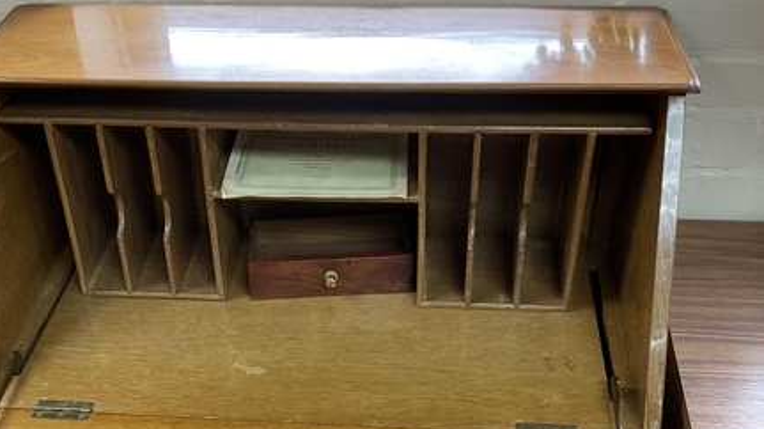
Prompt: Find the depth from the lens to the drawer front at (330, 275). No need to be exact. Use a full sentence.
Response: The range from the camera to the drawer front at (330, 275) is 1.7 m.

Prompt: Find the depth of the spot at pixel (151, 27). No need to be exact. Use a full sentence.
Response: The range from the camera to the spot at pixel (151, 27) is 1.6 m.

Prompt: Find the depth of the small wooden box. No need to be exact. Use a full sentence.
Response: The range from the camera to the small wooden box is 1.7 m.

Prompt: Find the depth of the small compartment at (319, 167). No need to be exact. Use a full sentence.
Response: The range from the camera to the small compartment at (319, 167) is 1.6 m.

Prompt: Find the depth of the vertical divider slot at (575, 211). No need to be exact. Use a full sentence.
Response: The range from the camera to the vertical divider slot at (575, 211) is 1.6 m.

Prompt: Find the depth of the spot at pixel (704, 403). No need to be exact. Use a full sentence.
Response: The range from the camera to the spot at pixel (704, 403) is 1.5 m.

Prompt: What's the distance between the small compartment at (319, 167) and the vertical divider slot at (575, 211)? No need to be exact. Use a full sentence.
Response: distance from the small compartment at (319, 167) to the vertical divider slot at (575, 211) is roughly 0.3 m

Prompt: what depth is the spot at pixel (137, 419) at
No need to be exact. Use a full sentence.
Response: The distance from the camera to the spot at pixel (137, 419) comes out to 1.5 m.

